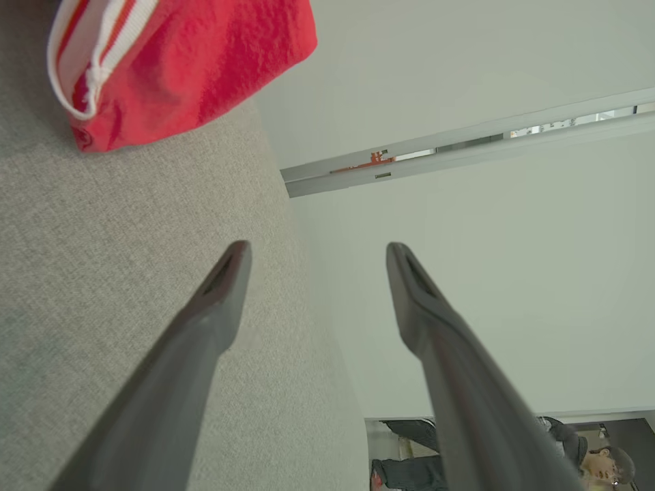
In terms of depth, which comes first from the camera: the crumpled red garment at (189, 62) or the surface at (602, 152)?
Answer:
the crumpled red garment at (189, 62)
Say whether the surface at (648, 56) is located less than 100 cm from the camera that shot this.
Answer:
yes
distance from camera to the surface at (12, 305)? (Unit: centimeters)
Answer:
11.6 cm
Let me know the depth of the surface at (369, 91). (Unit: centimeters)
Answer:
64.6 cm
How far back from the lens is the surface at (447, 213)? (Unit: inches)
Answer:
30.5 in
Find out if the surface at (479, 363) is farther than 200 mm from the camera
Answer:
no
